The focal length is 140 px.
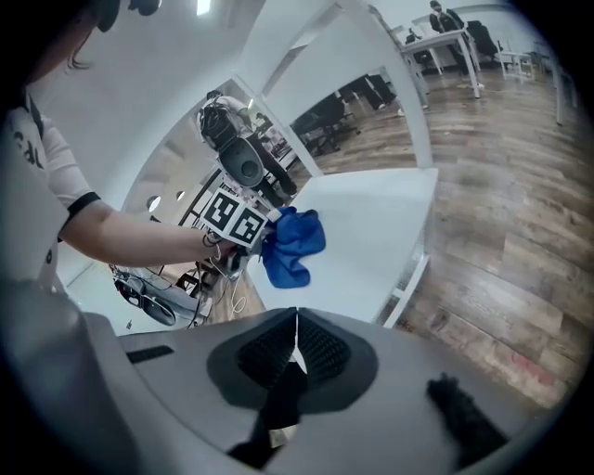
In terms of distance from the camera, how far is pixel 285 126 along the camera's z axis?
0.338 metres

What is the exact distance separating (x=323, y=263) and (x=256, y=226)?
0.440 ft

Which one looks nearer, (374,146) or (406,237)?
(406,237)

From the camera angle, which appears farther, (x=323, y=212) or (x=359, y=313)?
(x=323, y=212)

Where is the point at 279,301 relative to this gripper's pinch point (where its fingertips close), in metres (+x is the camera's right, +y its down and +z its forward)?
(-0.033, 0.070, 0.156)

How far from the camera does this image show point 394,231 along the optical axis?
0.185 m

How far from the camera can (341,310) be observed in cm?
17.8

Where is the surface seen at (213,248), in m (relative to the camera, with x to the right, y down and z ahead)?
(-0.167, 0.018, 0.247)

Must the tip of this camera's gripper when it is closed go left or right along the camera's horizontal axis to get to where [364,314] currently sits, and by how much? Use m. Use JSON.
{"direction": "right", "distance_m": 0.088}

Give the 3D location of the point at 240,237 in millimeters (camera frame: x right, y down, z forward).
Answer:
(-97, -3, 219)

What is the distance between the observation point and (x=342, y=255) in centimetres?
22.8

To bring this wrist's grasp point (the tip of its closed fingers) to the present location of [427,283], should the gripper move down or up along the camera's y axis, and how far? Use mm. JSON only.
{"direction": "down", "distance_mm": 114}

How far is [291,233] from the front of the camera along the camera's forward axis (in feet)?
0.979

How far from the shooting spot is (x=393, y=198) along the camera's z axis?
0.214 metres

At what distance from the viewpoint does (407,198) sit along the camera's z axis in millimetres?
194

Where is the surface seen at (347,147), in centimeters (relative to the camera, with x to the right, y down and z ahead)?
(58.5, -112.9, 149.0)

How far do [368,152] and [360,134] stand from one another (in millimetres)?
620

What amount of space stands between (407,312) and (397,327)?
0.216 feet

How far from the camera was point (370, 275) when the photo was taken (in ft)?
0.582

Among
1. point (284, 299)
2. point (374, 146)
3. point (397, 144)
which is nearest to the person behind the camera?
point (284, 299)

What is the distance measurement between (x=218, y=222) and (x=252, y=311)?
100.3 cm

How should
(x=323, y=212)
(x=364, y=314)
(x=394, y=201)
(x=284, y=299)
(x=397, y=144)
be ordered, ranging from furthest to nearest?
(x=397, y=144) > (x=323, y=212) > (x=284, y=299) > (x=394, y=201) > (x=364, y=314)

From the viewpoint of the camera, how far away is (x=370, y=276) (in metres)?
0.177

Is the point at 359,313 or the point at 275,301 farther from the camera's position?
the point at 275,301

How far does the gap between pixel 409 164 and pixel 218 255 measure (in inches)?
45.50

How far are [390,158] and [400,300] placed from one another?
3.448 ft

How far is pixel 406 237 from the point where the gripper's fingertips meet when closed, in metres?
0.177
